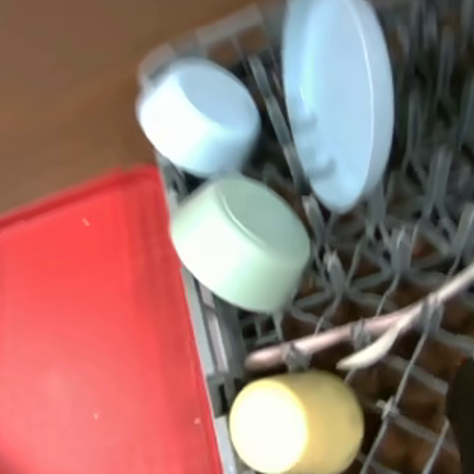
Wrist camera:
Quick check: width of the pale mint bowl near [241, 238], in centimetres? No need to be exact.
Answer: roughly 11 cm
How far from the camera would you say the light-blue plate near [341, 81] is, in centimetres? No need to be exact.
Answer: roughly 42 cm
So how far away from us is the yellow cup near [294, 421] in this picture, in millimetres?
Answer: roughly 308 mm
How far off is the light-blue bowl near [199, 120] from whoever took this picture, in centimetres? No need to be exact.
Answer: roughly 43 cm
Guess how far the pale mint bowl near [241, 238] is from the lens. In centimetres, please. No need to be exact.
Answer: roughly 36 cm
